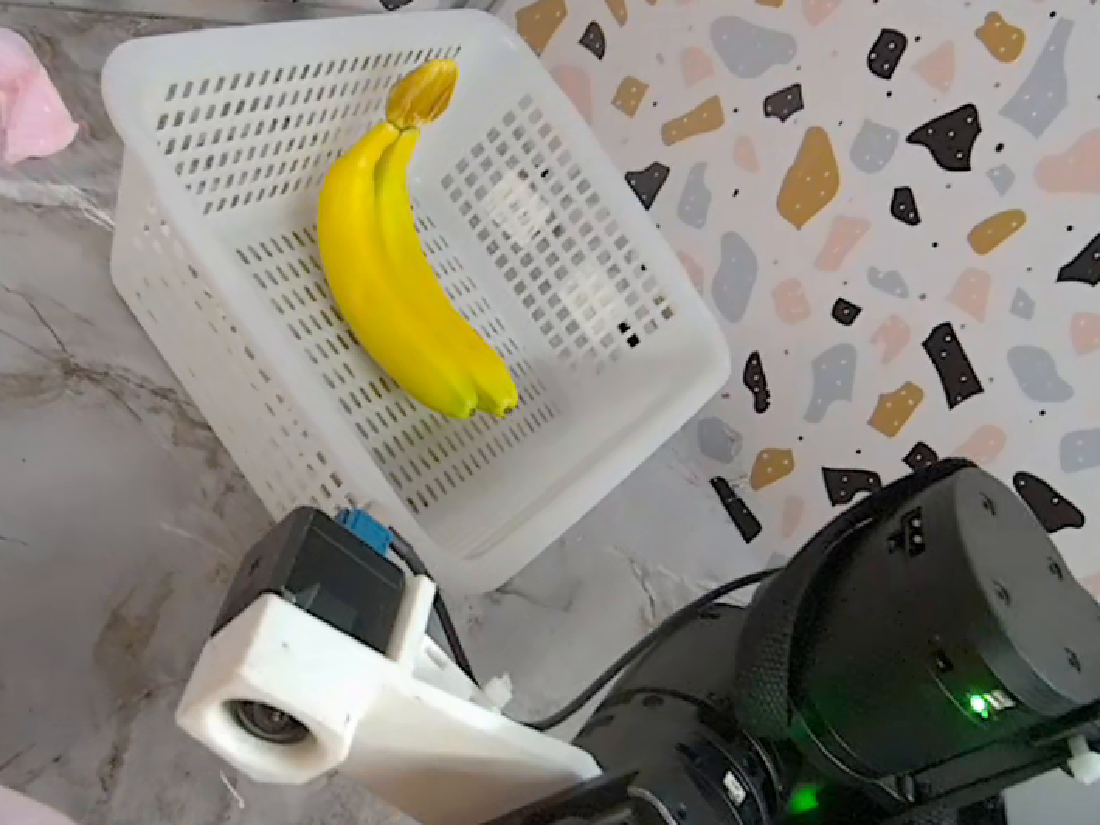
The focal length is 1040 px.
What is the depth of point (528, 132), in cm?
67.2
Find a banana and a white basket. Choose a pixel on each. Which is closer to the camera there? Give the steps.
Banana: at (413, 332), depth ≈ 57.3 cm
White basket: at (238, 112), depth ≈ 50.9 cm
Compare the depths: 50.9 < 57.3
Answer: white basket
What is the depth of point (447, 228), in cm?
69.4
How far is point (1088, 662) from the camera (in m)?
0.232
